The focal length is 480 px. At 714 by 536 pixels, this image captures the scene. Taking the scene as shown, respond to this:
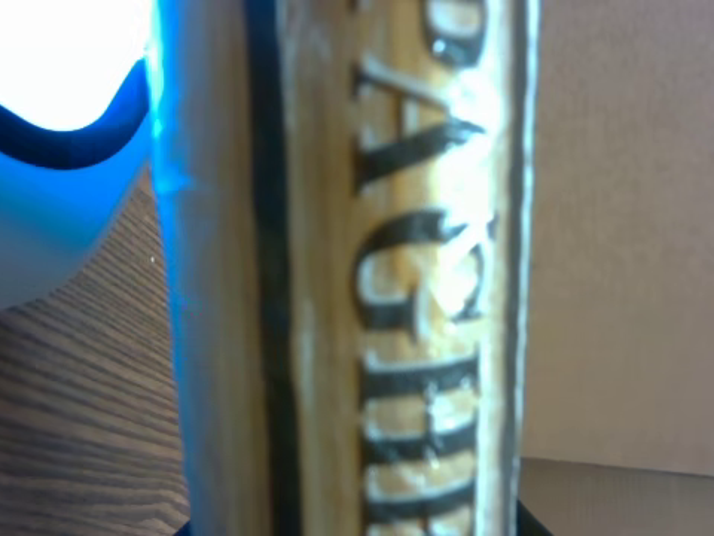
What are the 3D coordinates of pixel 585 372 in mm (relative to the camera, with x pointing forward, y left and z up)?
(406, -195, -89)

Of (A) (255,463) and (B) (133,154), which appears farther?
(B) (133,154)

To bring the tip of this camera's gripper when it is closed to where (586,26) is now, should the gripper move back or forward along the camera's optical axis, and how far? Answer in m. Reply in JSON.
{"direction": "forward", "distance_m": 0.084}

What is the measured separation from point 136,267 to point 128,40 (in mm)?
100

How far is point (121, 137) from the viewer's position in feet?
0.30

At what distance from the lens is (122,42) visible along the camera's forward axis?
3.44 inches

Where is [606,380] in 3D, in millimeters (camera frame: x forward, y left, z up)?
(408, -214, -96)

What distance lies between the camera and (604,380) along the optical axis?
408mm

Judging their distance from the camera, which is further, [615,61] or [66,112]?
[615,61]

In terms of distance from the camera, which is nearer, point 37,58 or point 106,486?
point 37,58

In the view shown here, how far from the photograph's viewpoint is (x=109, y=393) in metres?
0.16

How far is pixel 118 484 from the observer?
6.22 inches

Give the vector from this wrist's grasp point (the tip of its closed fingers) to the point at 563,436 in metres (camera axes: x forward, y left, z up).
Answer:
(0.431, -0.226, -0.152)

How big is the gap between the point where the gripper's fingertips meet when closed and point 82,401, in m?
0.10

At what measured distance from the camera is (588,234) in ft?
0.89

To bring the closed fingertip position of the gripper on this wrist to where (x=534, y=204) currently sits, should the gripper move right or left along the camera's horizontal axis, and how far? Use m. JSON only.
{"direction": "right", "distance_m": 0.096}

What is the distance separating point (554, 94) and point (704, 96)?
5.8 cm

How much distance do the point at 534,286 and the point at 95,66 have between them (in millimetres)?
293

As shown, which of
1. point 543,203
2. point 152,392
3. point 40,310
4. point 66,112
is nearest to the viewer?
point 66,112

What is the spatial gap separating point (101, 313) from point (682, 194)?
26.2 cm

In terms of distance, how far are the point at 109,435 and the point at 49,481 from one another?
2.1 cm

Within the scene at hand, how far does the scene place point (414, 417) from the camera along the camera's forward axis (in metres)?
0.06

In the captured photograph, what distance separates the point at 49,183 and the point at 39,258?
14 mm

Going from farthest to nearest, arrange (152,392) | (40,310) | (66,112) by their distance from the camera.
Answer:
(152,392), (40,310), (66,112)

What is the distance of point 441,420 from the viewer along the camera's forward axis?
0.210 feet

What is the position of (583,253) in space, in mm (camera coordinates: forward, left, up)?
(286, -136, 8)

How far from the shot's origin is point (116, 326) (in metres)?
0.16
